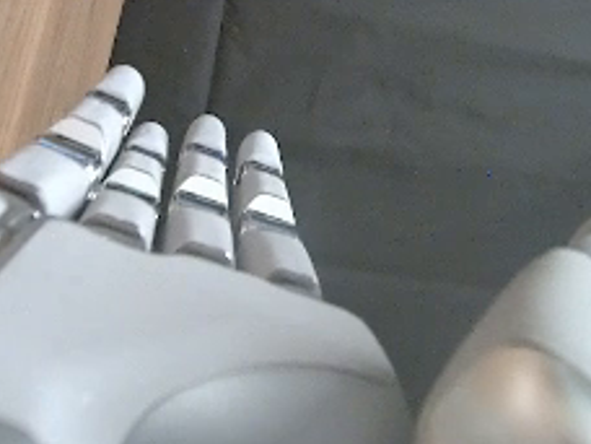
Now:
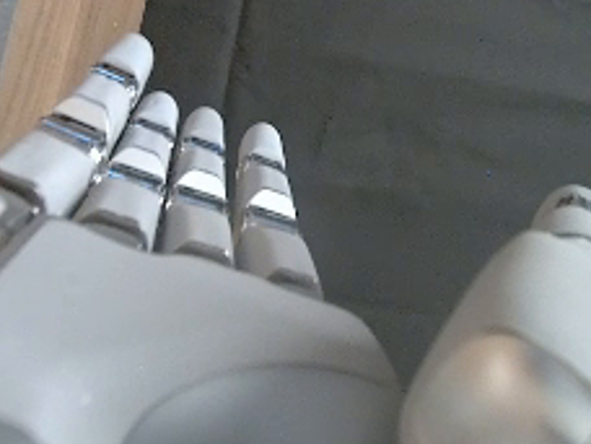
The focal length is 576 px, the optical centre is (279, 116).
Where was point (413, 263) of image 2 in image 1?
[409, 225]
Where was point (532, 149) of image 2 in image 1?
[526, 108]
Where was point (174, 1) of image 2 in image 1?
out of view
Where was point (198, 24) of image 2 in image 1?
out of view
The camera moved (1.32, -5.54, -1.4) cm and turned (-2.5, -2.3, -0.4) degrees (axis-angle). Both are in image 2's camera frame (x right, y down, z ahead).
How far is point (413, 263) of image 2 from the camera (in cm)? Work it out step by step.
Match in image 1: (409, 225)
Lens distortion: small, but non-square pixels can throw off triangulation
Estimated depth ≈ 52.1 cm
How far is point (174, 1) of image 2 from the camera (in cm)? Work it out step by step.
Match in image 1: out of view, so can't triangulate
Estimated depth ≈ 50.4 cm
